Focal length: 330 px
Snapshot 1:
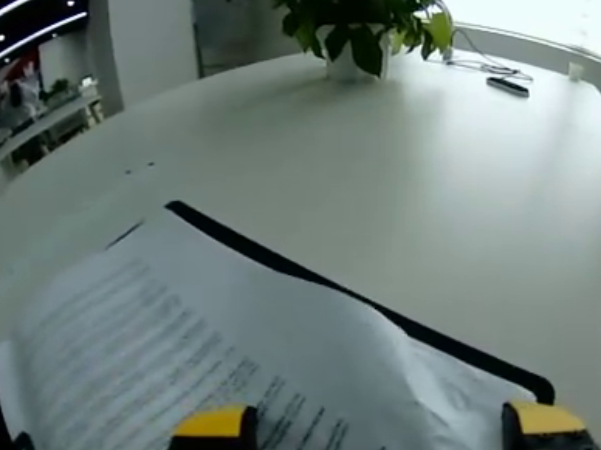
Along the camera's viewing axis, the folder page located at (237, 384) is 13.1 cm out.
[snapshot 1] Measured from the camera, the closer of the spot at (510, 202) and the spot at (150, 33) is the spot at (510, 202).
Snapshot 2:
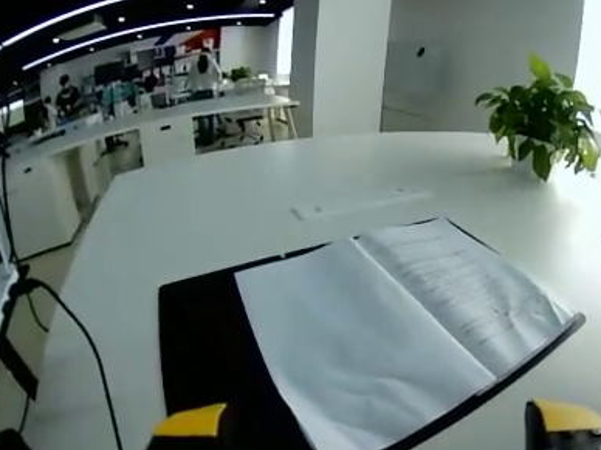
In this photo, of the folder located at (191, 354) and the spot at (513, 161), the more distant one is the spot at (513, 161).
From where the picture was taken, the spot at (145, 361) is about 31.0 cm away.
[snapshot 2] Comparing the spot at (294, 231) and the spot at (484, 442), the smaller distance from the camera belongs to the spot at (484, 442).
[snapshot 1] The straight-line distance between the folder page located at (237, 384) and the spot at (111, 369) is 7.9 cm.
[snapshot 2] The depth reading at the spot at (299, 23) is 273.6 cm.
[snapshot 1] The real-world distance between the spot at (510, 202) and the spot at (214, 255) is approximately 23.4 cm.
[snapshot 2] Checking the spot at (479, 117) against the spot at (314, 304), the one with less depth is the spot at (314, 304).
